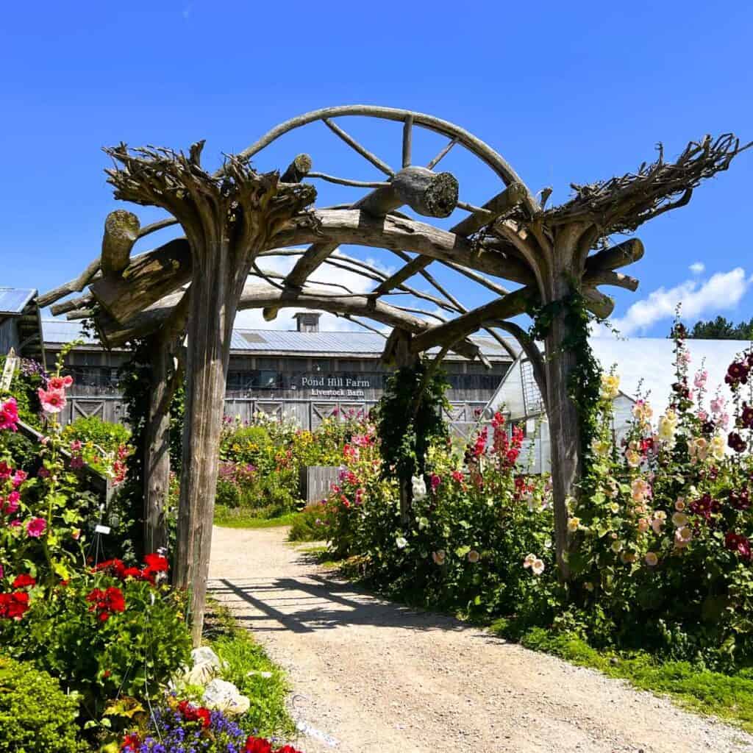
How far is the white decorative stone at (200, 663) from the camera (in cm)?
442.6
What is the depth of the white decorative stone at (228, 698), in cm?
395.3
